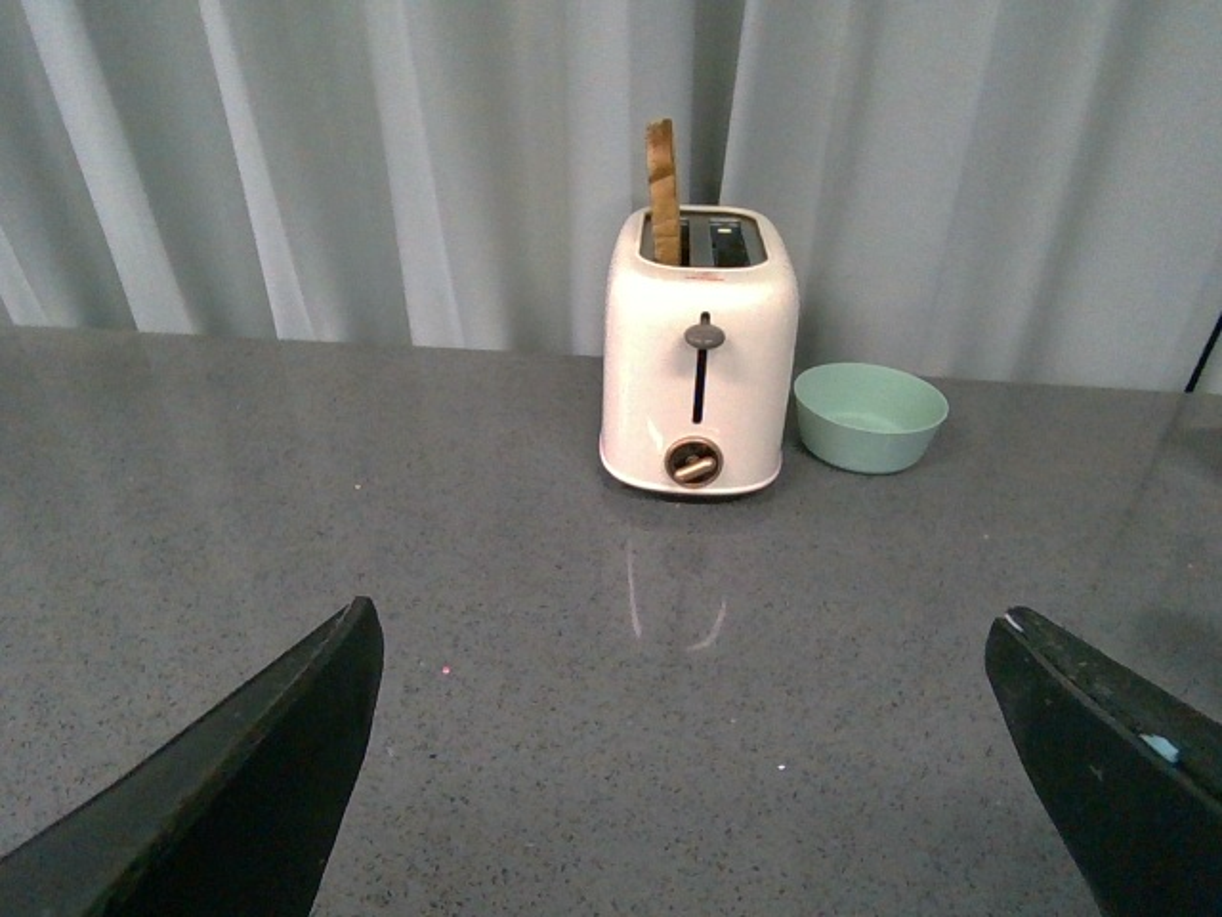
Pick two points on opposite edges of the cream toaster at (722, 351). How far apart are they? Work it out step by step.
Real size: about 12.3 cm
Edge pixels: (606, 346), (793, 355)
Size in pixels = sqrt((793 - 606)^2 + (355 - 346)^2) = 187 px
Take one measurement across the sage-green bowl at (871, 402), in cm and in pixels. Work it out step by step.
Real size: about 11.3 cm
Edge pixels: (799, 418), (946, 418)
Size in pixels = 946 - 799 = 147 px
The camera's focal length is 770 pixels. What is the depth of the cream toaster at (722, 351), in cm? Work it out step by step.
Depth = focal length * real size / size in pixels = 770 * 12.3 / 187 = 50.6 cm
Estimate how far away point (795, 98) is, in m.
0.630
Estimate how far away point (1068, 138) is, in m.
0.622
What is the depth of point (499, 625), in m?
0.449
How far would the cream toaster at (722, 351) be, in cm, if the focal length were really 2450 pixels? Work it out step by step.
Depth = focal length * real size / size in pixels = 2450 * 12.3 / 187 = 161.1 cm
